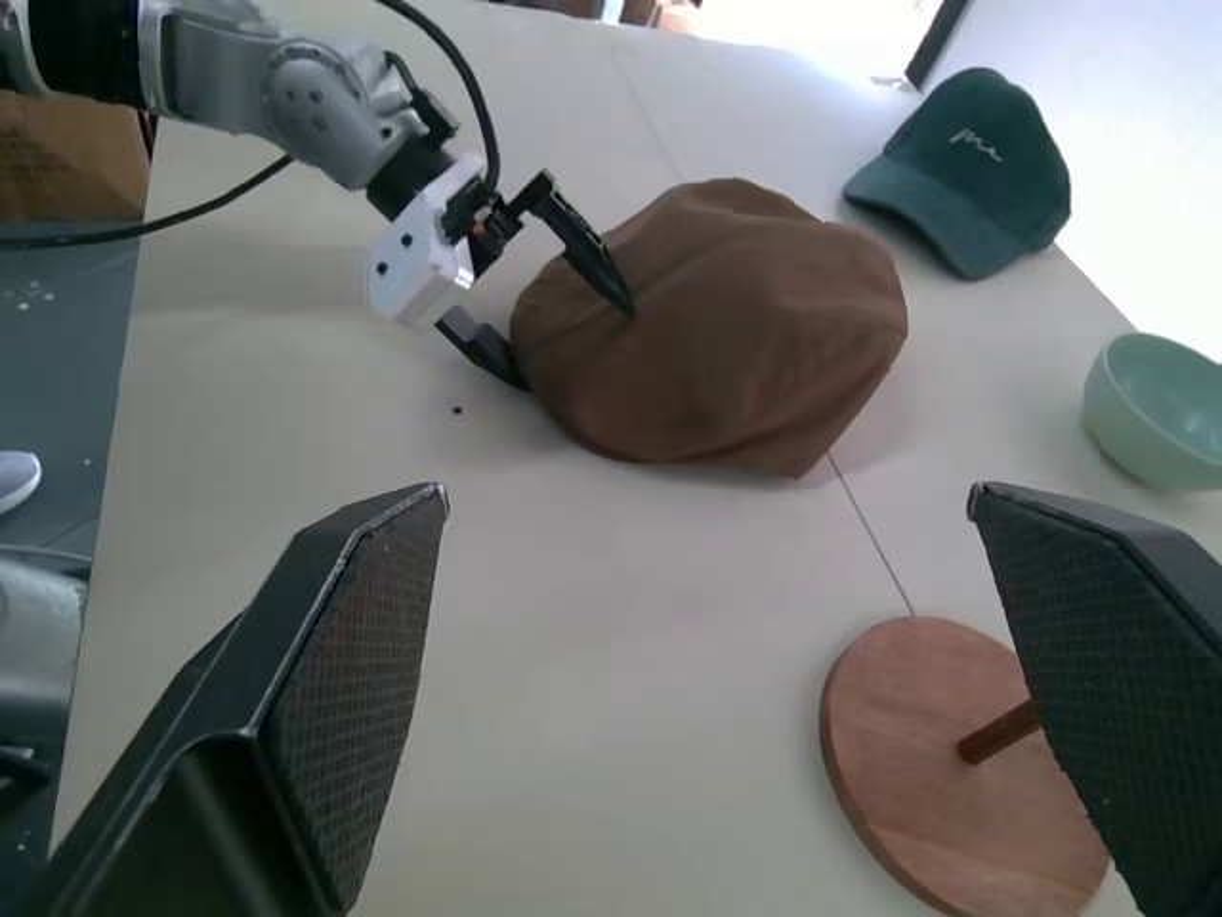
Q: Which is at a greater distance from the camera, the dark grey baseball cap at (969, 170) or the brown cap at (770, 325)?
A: dark grey baseball cap
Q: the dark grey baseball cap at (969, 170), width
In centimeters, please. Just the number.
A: 18.3
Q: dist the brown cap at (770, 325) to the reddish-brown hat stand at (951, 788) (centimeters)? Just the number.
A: 24.1
